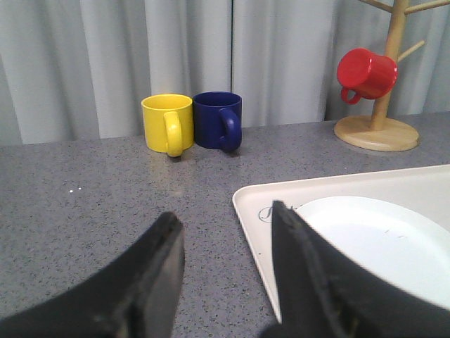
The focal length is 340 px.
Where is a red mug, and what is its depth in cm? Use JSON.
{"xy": [368, 73], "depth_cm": 53.4}
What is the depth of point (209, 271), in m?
0.356
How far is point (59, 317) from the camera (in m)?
0.061
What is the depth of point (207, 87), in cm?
66.4
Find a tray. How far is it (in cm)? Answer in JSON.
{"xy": [418, 189], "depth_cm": 48.7}
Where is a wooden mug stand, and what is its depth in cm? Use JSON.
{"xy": [375, 132], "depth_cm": 64.9}
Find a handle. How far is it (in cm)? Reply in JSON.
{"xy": [171, 116], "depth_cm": 56.1}
